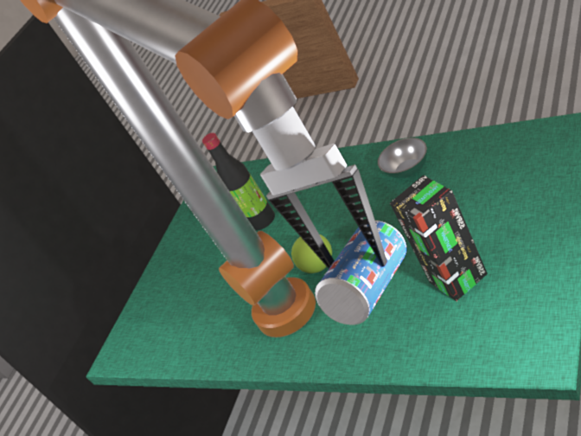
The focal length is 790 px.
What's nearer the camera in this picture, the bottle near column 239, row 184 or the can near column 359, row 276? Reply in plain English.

Depth-wise, of the bottle near column 239, row 184 and the can near column 359, row 276, the nearer is the can.

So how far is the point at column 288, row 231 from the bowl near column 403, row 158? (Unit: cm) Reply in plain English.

Between the point at column 288, row 231 and the bowl near column 403, row 158, the distance is 27 cm.

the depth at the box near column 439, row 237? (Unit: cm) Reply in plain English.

From where the picture was taken, the box near column 439, row 237 is about 120 cm away.

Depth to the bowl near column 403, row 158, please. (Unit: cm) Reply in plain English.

From the lens, the bowl near column 403, row 158 is about 158 cm away.

